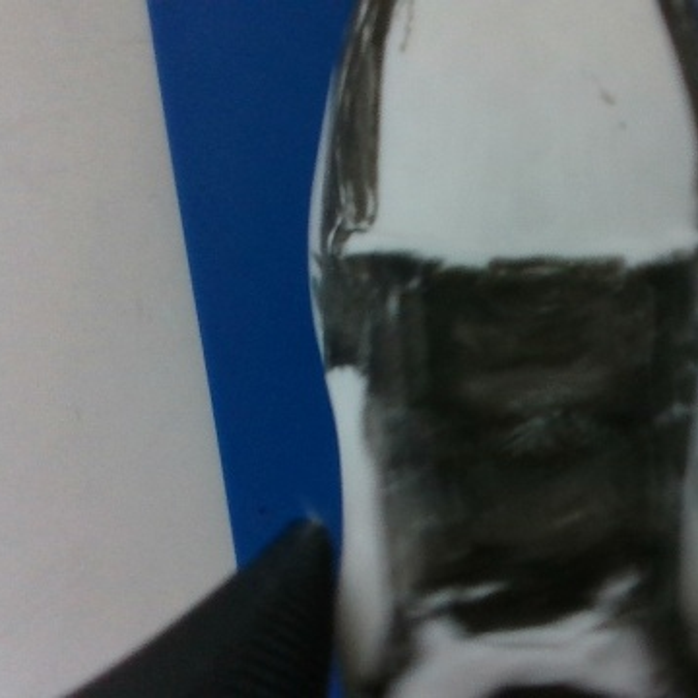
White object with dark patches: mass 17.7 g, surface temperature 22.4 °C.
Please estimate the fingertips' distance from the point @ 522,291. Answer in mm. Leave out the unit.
49
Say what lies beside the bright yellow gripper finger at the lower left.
The gripper finger at the lower left is black, not yellow, and beside it are a blue surface and a white object with dark patches.
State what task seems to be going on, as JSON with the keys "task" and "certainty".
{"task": "possibly approaching or grasping a white and dark patterned object with a gripper", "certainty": "low"}
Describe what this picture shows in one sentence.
A blurry close-up shows a glossy white object with dark brownish-black patches against a blue surface, with a pale area on the left and a black ridged gripper finger at the lower left.
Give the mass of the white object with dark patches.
The mass of the white object with dark patches is 17.7 g.
